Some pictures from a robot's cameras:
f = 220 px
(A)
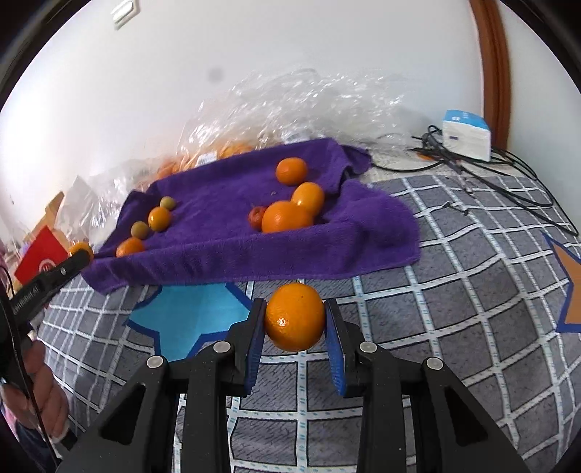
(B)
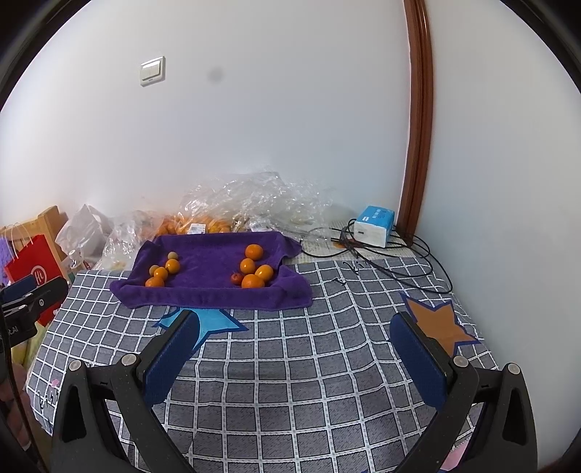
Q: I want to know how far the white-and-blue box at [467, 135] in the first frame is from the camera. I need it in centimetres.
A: ~24.3 centimetres
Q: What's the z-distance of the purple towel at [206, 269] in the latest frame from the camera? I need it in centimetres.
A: ~45.9 centimetres
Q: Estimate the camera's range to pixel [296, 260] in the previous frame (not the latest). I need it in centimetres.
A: ~16.8 centimetres
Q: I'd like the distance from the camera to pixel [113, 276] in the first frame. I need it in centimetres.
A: ~20.3 centimetres
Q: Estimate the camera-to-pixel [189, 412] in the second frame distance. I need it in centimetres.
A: ~20.6 centimetres
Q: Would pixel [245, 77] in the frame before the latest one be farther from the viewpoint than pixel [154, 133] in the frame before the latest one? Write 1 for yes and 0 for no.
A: 0
